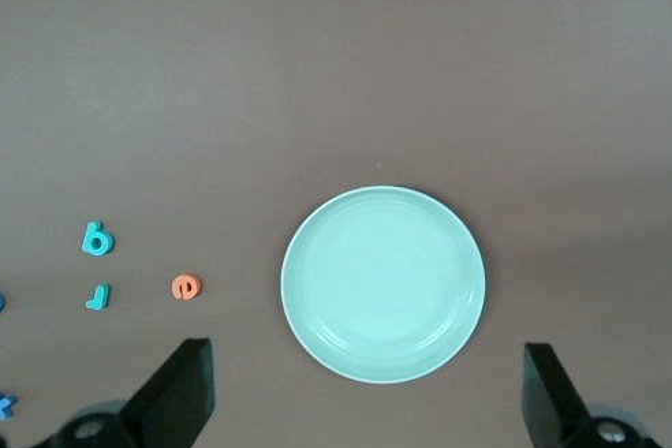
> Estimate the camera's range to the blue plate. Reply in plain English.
Its depth is about 53.4 cm.
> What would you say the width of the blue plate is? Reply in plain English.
It measures about 19.7 cm.
